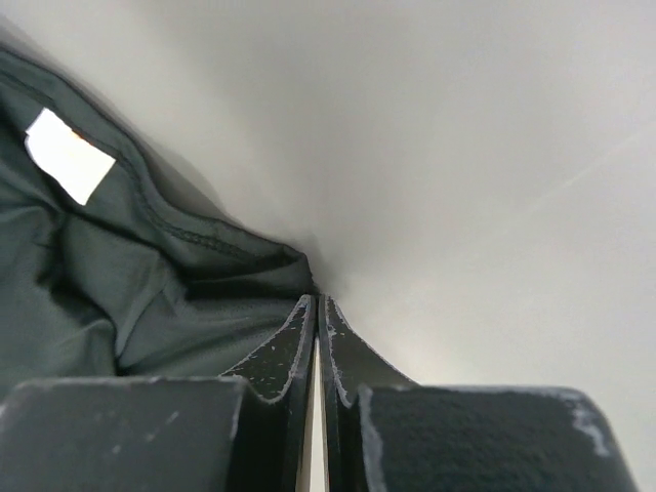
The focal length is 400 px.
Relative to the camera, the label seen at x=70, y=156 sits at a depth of 0.156 m.
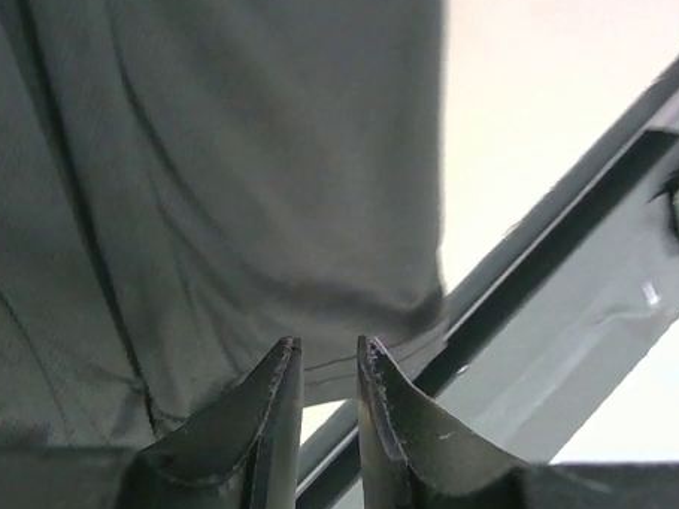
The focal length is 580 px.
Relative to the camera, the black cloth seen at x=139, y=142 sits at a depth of 0.148 m.
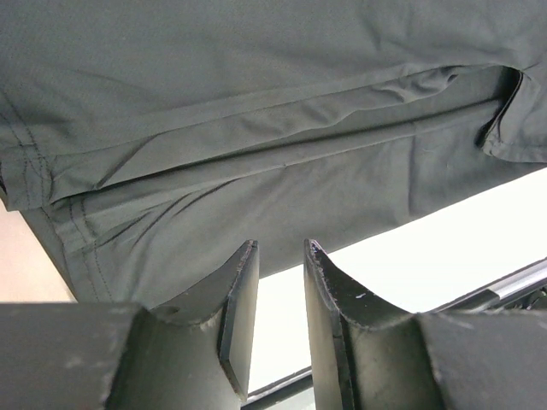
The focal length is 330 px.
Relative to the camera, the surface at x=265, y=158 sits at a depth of 0.233 m.
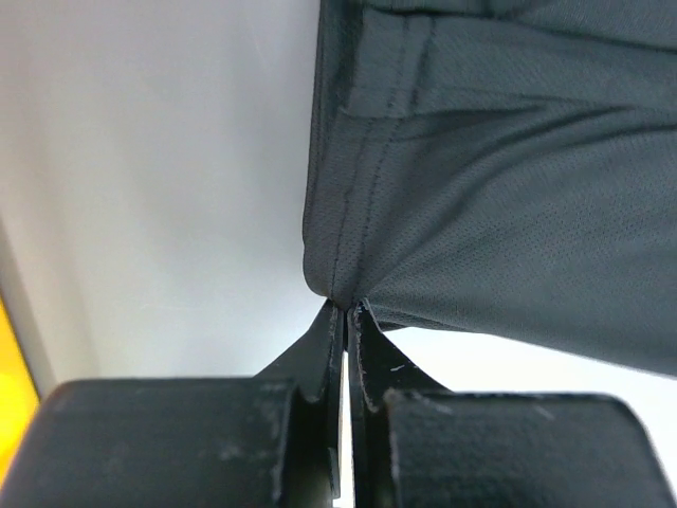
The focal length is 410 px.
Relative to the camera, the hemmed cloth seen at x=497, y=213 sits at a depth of 0.125 m.
